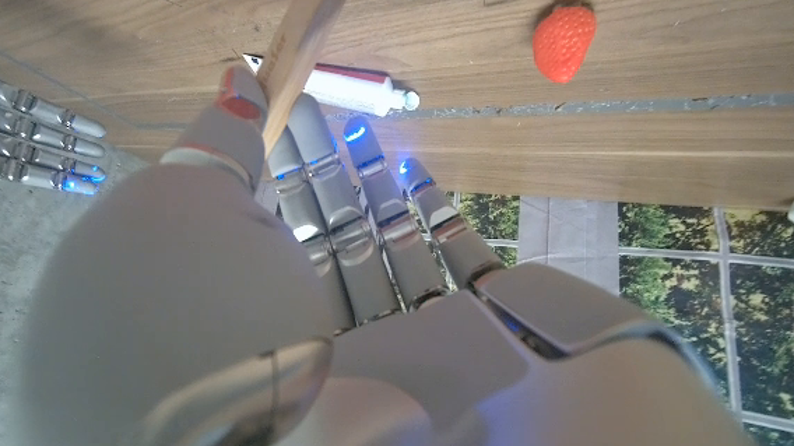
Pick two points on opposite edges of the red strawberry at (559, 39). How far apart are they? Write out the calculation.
True span ~ 3.8 cm
Edge pixels: (535, 29), (586, 51)
Span in pixels = sqrt((586 - 535)**2 + (51 - 29)**2) = 56 px
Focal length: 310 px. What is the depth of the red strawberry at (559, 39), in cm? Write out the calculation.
Depth = focal length * true span / span in pixels = 310 * 3.8 / 56 = 21.0 cm
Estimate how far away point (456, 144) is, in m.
0.447
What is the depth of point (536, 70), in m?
0.291
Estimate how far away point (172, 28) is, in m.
0.332
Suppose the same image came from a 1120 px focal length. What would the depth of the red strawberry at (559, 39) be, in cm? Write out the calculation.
Depth = focal length * true span / span in pixels = 1120 * 3.8 / 56 = 76.0 cm
